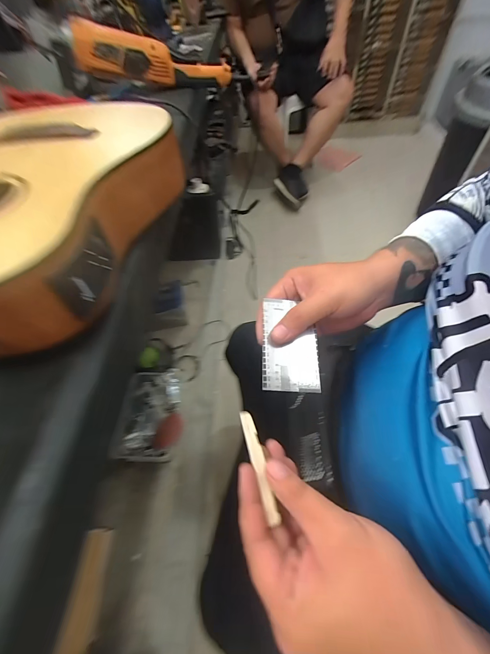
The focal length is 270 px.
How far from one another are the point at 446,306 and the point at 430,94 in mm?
2664

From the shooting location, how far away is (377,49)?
70.75 inches

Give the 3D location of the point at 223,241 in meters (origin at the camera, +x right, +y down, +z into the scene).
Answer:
(-0.121, -0.490, 1.568)

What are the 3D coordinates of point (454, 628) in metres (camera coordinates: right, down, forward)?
(0.103, 0.148, 0.135)

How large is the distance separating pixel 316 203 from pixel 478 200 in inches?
62.68

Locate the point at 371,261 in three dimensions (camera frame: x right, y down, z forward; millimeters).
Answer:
(124, -64, 270)

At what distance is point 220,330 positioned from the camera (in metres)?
1.19

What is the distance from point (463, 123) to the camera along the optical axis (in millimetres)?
1097

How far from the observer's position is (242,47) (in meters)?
1.49

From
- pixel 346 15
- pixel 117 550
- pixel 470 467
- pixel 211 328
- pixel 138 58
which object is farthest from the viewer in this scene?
pixel 346 15

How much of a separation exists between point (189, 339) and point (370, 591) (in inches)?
41.56

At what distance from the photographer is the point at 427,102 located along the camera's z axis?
2030mm

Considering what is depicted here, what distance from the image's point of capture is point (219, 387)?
1052 mm

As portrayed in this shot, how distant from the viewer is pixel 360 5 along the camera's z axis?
63.68 inches

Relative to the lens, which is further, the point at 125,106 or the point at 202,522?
the point at 202,522

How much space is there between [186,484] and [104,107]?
0.94 meters

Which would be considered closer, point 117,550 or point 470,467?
point 470,467

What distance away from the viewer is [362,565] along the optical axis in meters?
0.14

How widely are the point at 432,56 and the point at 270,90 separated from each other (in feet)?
4.17

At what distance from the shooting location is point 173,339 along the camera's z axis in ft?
3.77

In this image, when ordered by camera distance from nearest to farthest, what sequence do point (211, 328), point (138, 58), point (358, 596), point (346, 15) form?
point (358, 596) < point (138, 58) < point (211, 328) < point (346, 15)

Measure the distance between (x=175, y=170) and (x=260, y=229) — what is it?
1.39 meters

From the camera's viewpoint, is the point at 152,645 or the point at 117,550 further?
the point at 117,550
